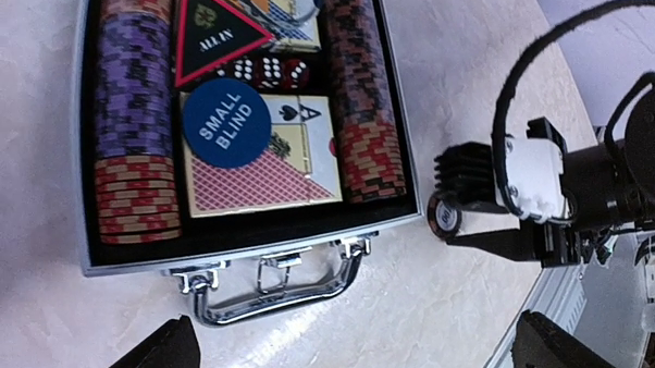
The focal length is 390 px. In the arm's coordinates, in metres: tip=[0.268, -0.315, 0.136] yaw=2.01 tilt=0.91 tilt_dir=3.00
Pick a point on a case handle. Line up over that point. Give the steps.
Case handle: at (197, 282)
Spot straight below the gripper: (220, 296)
Gap right in the image: about -0.019 m
Gap up in the image: about 0.010 m
Image right, in the arm's axes = (cos(yaw), sin(yaw)) = (cos(2.01), sin(2.01)) = (-0.425, 0.905)
Image up, in the arm's axes = (-sin(yaw), cos(yaw)) = (-0.905, -0.425)
Move = gap right * image right + gap up * image up = -0.019 * (-0.425, 0.905) + 0.010 * (-0.905, -0.425) = (-0.001, -0.021) m
Target = tip + move = (0.268, -0.315) + (-0.001, -0.021) = (0.267, -0.336) m
Length of the move = sqrt((-0.001)^2 + (-0.021)^2) = 0.021 m
Lined up to begin with (within 0.02 m)? 0.021 >= 0.02, so no
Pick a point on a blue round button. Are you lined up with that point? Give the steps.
Blue round button: at (225, 113)
Spot straight below the gripper: (220, 296)
Gap right in the image: about -0.009 m
Gap up in the image: about 0.095 m
Image right, in the arm's axes = (cos(yaw), sin(yaw)) = (cos(2.01), sin(2.01)) = (-0.425, 0.905)
Image up, in the arm's axes = (-sin(yaw), cos(yaw)) = (-0.905, -0.425)
Move = gap right * image right + gap up * image up = -0.009 * (-0.425, 0.905) + 0.095 * (-0.905, -0.425) = (-0.082, -0.049) m
Target = tip + move = (0.268, -0.315) + (-0.082, -0.049) = (0.186, -0.364) m
Length of the move = sqrt((-0.082)^2 + (-0.049)^2) = 0.096 m
Lined up (within 0.02 m)? 0.096 >= 0.02, so no
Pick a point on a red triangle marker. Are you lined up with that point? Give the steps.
Red triangle marker: at (215, 34)
Spot straight below the gripper: (220, 296)
Gap right in the image: about -0.022 m
Gap up in the image: about 0.134 m
Image right, in the arm's axes = (cos(yaw), sin(yaw)) = (cos(2.01), sin(2.01)) = (-0.425, 0.905)
Image up, in the arm's axes = (-sin(yaw), cos(yaw)) = (-0.905, -0.425)
Move = gap right * image right + gap up * image up = -0.022 * (-0.425, 0.905) + 0.134 * (-0.905, -0.425) = (-0.112, -0.077) m
Target = tip + move = (0.268, -0.315) + (-0.112, -0.077) = (0.156, -0.392) m
Length of the move = sqrt((-0.112)^2 + (-0.077)^2) = 0.136 m
Lined up (within 0.02 m)? 0.136 >= 0.02, so no
